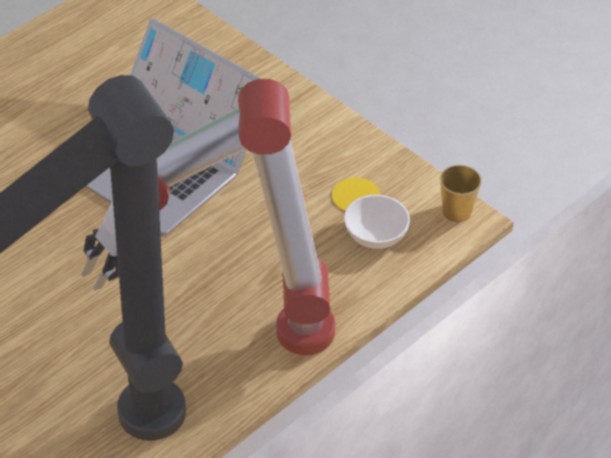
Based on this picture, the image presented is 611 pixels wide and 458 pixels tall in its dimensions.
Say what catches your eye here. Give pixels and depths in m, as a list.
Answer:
- cup (459, 192): 3.208 m
- coaster (352, 191): 3.240 m

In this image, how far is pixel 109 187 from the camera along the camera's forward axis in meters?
3.23

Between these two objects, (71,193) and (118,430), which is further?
(118,430)

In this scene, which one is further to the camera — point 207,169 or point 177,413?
point 207,169

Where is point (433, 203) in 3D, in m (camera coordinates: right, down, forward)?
(0.261, -0.051, 3.223)

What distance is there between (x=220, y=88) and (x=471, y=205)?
571mm

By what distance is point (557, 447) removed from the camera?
9.736 feet

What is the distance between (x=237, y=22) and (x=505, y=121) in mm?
890

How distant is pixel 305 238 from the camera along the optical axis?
2759 mm

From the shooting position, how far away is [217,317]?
3.02 m

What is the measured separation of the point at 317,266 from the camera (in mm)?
2838

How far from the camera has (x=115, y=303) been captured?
3.04 metres

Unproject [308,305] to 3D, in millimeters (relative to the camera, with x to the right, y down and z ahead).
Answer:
(6, 139, 2860)

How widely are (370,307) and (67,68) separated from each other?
3.095 feet

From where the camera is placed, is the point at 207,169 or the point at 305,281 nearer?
the point at 305,281

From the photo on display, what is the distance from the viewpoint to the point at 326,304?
286.0cm

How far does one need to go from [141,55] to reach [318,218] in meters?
0.53

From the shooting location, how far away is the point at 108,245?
2.77 m
